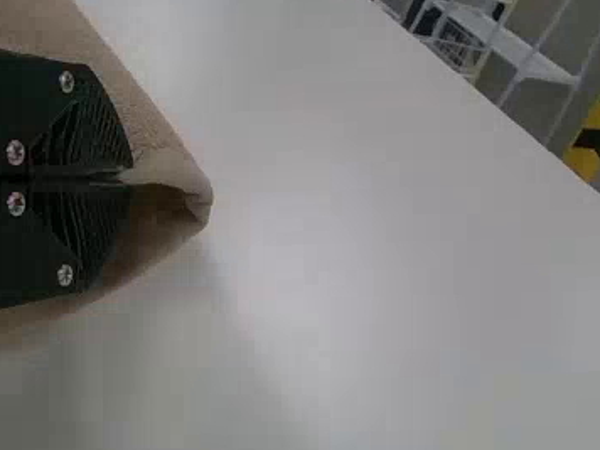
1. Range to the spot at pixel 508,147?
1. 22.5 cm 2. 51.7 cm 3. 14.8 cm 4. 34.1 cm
2
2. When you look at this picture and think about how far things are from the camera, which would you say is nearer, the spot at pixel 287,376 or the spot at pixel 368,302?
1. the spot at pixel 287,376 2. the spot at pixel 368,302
1
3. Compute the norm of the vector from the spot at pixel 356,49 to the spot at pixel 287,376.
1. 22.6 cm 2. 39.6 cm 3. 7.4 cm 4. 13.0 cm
2
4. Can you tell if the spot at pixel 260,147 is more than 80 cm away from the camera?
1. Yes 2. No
2
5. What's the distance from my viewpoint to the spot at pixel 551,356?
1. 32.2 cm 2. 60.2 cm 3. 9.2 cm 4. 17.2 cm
1
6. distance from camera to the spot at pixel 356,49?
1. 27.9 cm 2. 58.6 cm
2
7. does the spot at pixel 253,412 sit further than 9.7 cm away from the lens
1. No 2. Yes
2
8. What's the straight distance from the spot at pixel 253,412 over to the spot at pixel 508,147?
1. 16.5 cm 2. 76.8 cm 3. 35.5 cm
3
